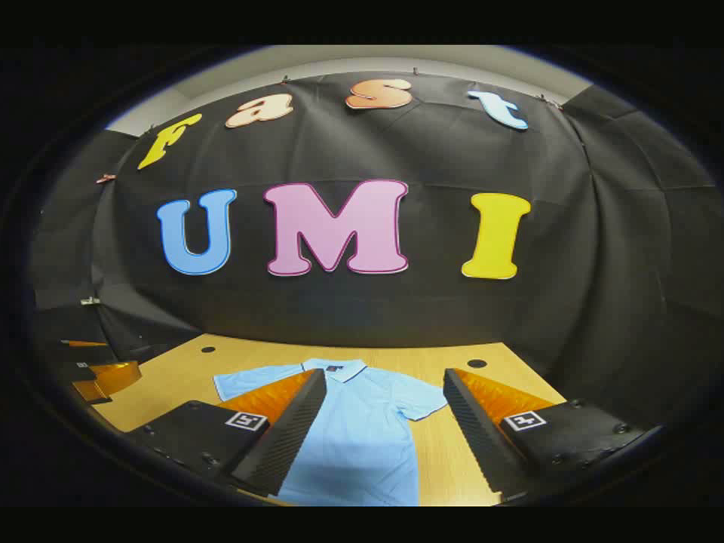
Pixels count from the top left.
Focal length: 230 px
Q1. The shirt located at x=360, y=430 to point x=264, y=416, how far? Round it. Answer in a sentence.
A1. The distance is about 35 centimetres.

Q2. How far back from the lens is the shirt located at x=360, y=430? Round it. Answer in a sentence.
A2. The depth is 31 centimetres.

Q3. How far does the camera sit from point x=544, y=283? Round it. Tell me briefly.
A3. 56 centimetres from the camera.

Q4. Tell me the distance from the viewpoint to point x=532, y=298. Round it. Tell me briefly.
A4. About 58 centimetres from the camera.

